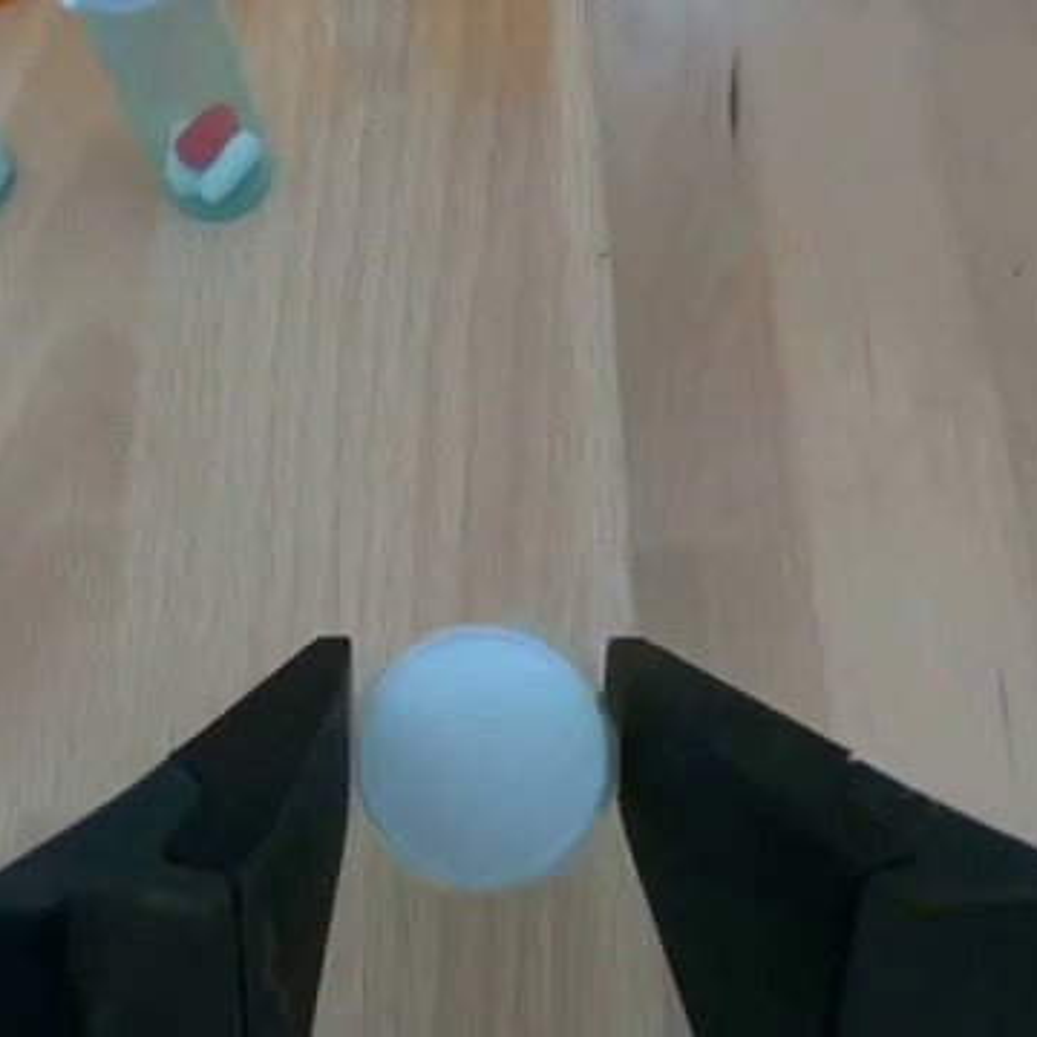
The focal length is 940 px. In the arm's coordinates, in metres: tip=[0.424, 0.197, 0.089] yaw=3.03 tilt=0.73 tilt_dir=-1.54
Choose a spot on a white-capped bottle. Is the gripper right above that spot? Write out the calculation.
White-capped bottle: pixel (485, 756)
Where the gripper would land: (503, 671)
Error right in the image ~ -0.002 m
Error up in the image ~ -0.010 m
Image right, in the arm's axes = (cos(yaw), sin(yaw)) = (cos(3.03), sin(3.03)) = (-0.994, 0.111)
Image up, in the arm's axes = (-sin(yaw), cos(yaw)) = (-0.111, -0.994)
Move = error right * image right + error up * image up = -0.002 * (-0.994, 0.111) + (-0.010) * (-0.111, -0.994) = (0.003, 0.010) m
Goal = tip + move = (0.424, 0.197) + (0.003, 0.010) = (0.427, 0.207) m
Length of the move = sqrt(0.003**2 + 0.010**2) = 0.010 m
Lined up (within 0.02 m)? 0.010 < 0.02, so yes
